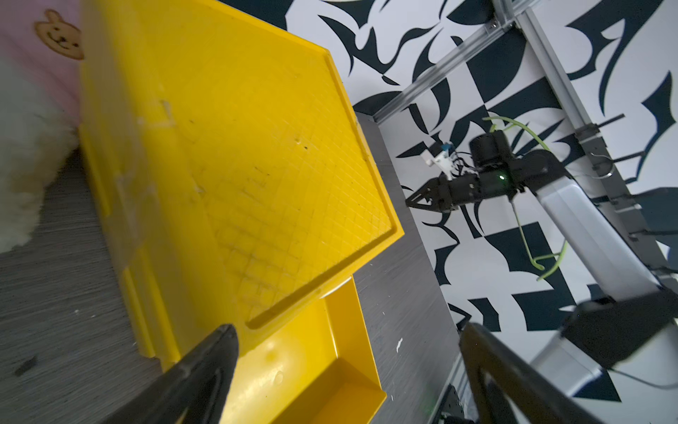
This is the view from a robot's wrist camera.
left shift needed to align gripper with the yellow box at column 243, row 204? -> yes
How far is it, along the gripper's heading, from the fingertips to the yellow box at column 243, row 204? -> Looks like 58 mm.
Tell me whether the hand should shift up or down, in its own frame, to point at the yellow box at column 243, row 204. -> Move the gripper up.
